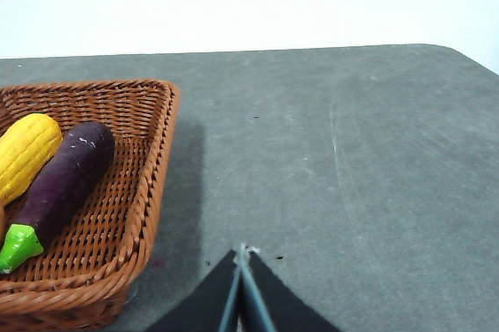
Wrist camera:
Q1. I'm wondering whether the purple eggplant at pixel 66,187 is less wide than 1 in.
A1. No.

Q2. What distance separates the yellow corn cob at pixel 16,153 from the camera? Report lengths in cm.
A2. 32.4 cm.

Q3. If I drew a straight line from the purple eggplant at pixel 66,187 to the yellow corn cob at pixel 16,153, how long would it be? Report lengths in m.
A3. 0.063 m.

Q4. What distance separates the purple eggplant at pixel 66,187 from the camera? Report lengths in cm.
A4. 29.9 cm.

